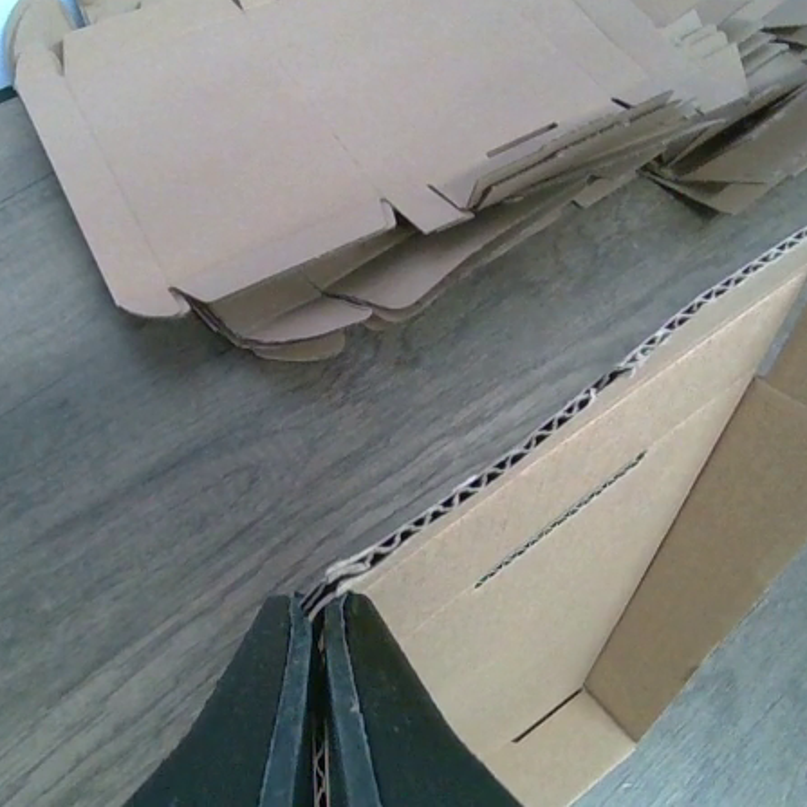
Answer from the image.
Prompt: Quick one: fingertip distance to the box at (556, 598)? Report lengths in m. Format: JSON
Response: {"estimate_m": 0.101}

